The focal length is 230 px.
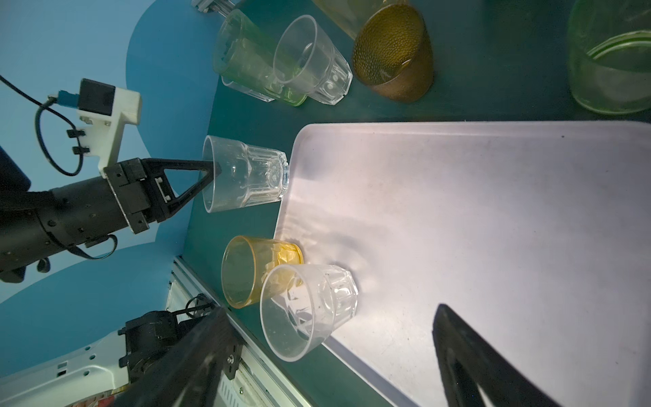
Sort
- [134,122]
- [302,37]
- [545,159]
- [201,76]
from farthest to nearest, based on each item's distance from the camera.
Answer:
[201,76]
[302,37]
[134,122]
[545,159]

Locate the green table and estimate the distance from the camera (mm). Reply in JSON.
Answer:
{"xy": [493, 106], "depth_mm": 220}

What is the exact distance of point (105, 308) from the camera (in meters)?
0.595

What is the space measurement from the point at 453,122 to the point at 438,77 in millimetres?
61

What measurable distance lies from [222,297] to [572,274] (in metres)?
0.536

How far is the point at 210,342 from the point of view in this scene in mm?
82

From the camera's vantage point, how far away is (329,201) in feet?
1.088

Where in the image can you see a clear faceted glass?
(247, 172)

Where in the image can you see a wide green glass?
(612, 60)

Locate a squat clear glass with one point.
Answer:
[310, 310]

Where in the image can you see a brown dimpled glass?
[398,56]

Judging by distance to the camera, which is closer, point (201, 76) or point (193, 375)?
point (193, 375)

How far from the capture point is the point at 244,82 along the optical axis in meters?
0.333

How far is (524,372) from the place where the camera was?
18.1 cm

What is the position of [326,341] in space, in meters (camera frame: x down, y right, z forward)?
(0.179, 0.001, 0.297)

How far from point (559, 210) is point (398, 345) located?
7.35 inches

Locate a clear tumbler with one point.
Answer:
(313, 63)

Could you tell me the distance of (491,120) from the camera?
0.220 meters

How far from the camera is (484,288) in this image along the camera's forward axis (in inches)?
8.04

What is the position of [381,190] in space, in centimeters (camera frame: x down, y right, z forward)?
(-0.4, 7.0, 28.1)

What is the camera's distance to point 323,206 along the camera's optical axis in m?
0.337

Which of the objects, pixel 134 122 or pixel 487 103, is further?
pixel 134 122

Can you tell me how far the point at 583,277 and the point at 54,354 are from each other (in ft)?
3.157
